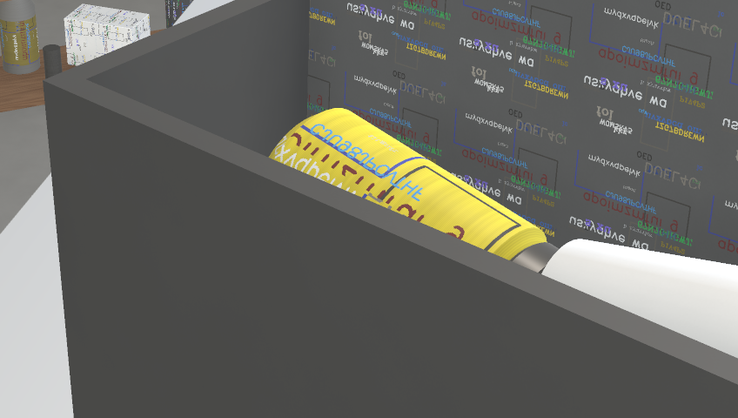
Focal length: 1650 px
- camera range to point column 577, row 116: 69.5 cm
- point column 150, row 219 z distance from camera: 67.9 cm
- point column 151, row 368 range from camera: 72.0 cm
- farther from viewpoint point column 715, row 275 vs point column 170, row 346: Point column 170, row 346
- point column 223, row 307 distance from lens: 67.0 cm
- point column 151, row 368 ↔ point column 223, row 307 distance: 6.9 cm
